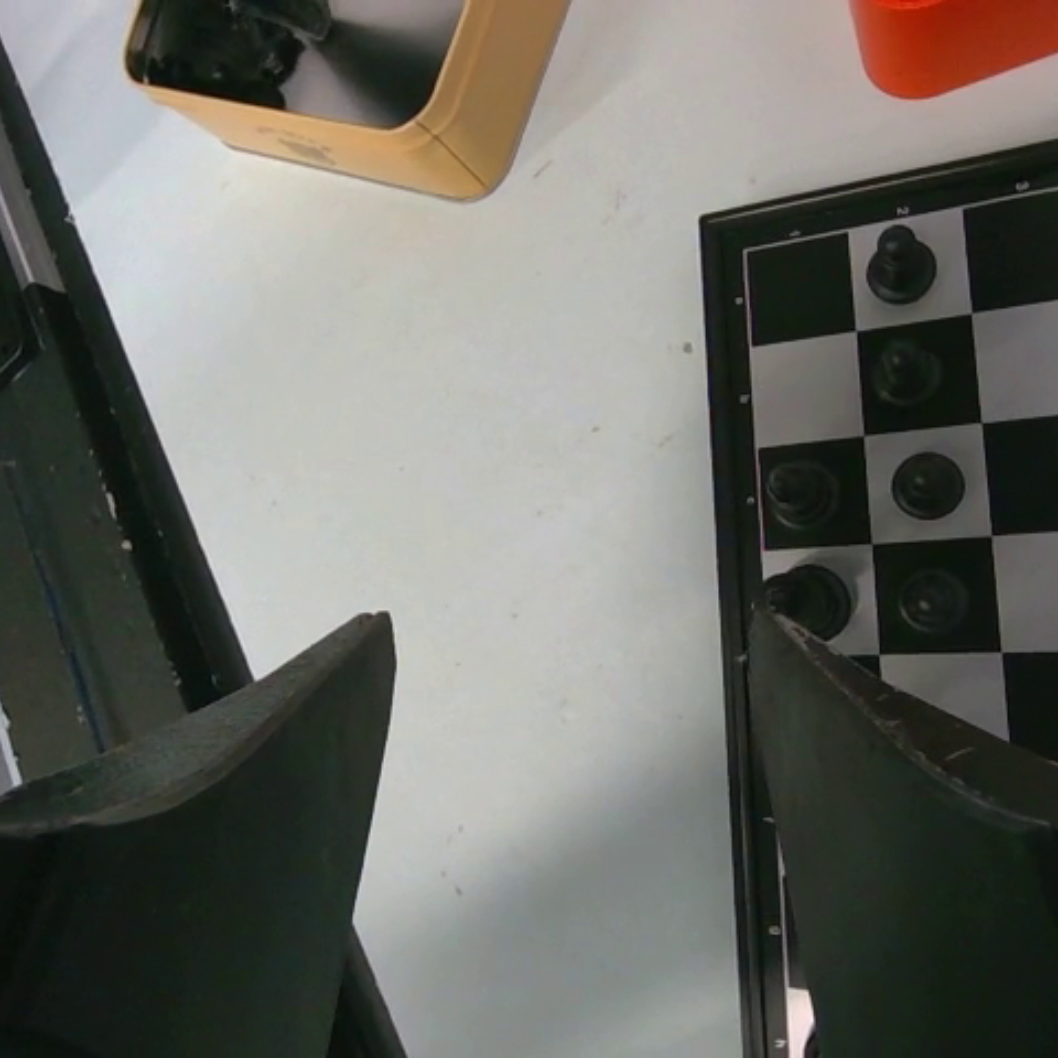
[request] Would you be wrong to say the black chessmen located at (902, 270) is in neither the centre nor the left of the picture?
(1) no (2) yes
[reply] (1)
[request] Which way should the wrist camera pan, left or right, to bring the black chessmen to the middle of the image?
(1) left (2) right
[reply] (2)
